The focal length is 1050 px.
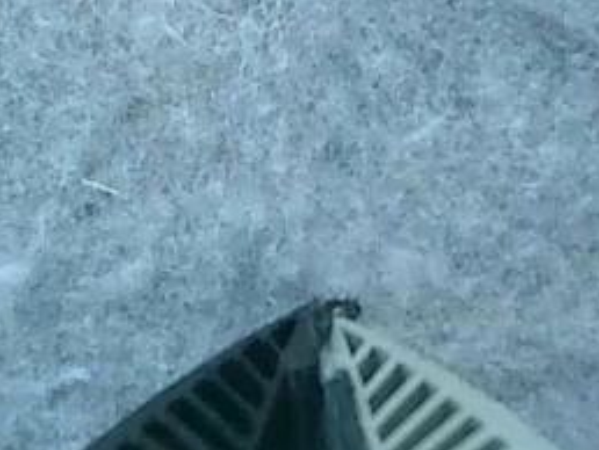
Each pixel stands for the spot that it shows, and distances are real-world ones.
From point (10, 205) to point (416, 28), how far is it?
0.064m

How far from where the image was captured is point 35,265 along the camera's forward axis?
15.1cm

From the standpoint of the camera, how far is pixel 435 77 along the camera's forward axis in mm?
135

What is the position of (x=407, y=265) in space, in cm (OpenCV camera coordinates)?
(1.4, 0.5, 13.5)

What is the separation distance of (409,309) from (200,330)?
0.029 metres

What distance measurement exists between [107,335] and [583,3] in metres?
0.078

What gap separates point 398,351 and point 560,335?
2.5cm

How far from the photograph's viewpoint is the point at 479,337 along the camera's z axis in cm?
13.2

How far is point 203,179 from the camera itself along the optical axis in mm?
144

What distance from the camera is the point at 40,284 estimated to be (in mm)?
151

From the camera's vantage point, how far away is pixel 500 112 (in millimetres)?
132

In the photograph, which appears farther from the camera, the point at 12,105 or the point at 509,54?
the point at 12,105

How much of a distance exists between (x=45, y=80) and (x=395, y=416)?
0.254 feet

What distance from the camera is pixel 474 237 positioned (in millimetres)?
133

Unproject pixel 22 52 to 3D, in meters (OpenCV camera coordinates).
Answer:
(-0.040, -0.025, 0.153)

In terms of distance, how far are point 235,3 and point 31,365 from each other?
5.9 cm

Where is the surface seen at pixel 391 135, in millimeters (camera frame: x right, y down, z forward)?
(12, -12, 137)

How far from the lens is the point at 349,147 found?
0.138m

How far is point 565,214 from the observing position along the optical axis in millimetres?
129
